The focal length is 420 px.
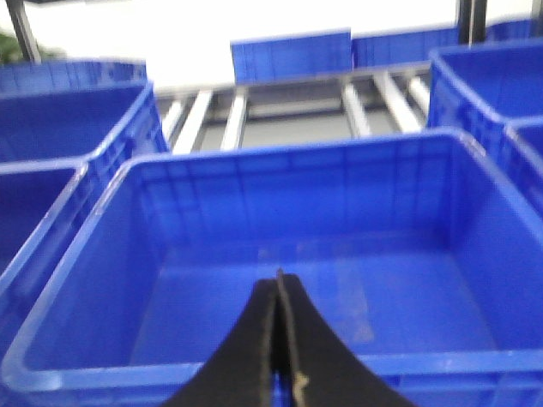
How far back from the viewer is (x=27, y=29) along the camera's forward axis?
6.597 ft

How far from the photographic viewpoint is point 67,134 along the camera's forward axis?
0.895 m

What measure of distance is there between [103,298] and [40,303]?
0.085m

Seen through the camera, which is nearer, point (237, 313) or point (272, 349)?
point (272, 349)

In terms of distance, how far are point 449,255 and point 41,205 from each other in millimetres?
559

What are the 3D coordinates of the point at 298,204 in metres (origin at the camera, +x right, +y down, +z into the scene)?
(0.037, 0.001, 0.579)

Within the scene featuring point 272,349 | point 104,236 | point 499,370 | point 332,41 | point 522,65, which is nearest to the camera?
point 272,349

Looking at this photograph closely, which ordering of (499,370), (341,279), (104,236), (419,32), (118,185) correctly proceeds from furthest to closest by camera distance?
1. (419,32)
2. (341,279)
3. (118,185)
4. (104,236)
5. (499,370)

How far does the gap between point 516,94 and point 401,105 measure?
22.7 centimetres

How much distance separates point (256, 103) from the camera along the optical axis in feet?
3.964

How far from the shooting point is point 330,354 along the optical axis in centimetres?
7.7

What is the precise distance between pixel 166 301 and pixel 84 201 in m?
0.166

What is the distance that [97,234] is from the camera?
1.460 feet

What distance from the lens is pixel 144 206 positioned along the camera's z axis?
0.570 metres

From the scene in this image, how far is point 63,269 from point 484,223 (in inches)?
16.68

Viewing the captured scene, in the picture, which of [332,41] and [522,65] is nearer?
[522,65]

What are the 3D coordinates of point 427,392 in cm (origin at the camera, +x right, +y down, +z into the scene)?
(10.5, 12.7, 29.1)

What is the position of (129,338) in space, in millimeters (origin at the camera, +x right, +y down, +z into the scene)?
(-165, 156, 495)

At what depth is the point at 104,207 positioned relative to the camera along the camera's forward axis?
471 millimetres

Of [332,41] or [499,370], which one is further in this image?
[332,41]

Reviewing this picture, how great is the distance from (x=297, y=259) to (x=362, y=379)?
20.76 inches

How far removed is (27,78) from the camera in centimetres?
159.8

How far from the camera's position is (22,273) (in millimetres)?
405
